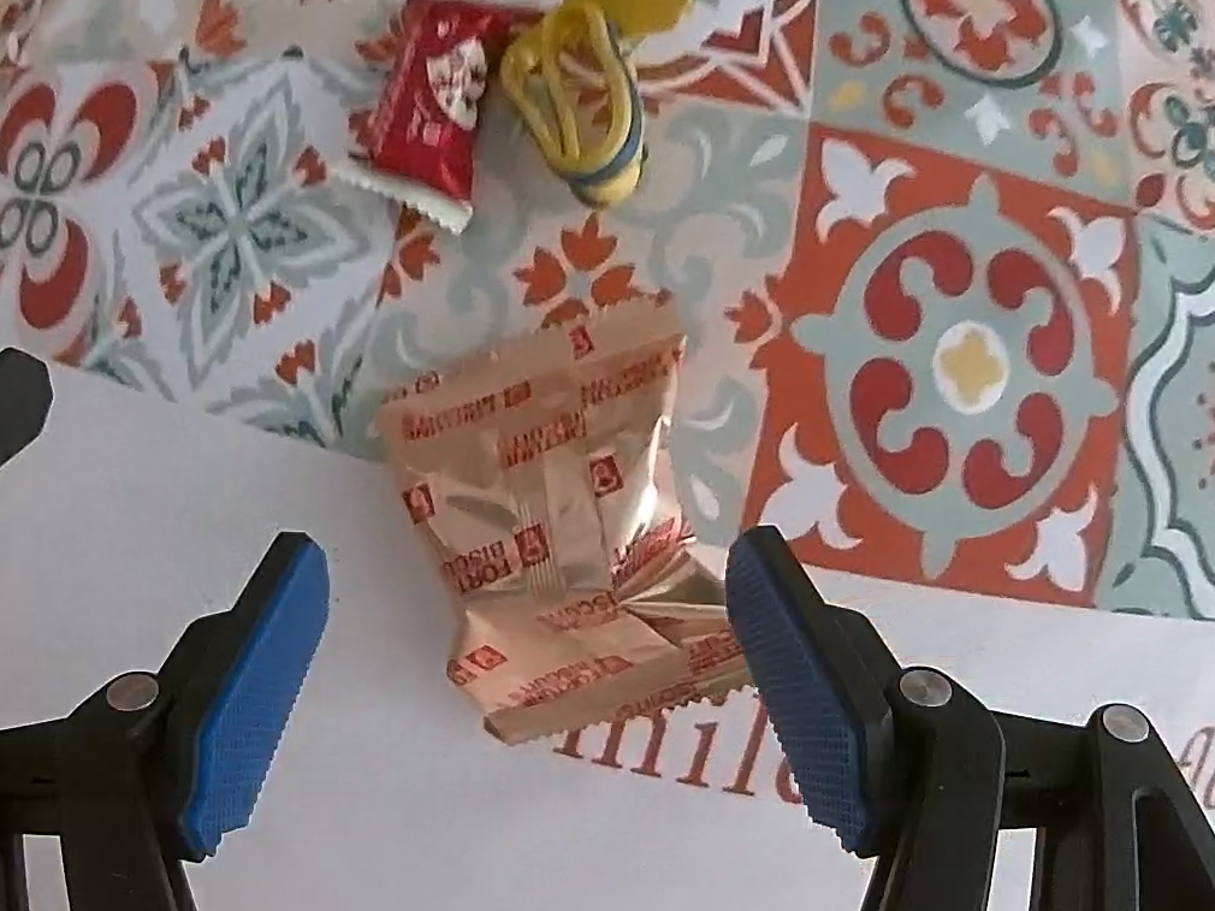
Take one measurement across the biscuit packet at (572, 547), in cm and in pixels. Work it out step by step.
Real size ≈ 8.0 cm
Endpoints: (520, 338), (616, 719)
Size in the image = √((616 - 520)² + (719 - 338)²) = 393 px
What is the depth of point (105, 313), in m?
0.19
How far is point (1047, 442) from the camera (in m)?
0.14
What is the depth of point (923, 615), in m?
0.14
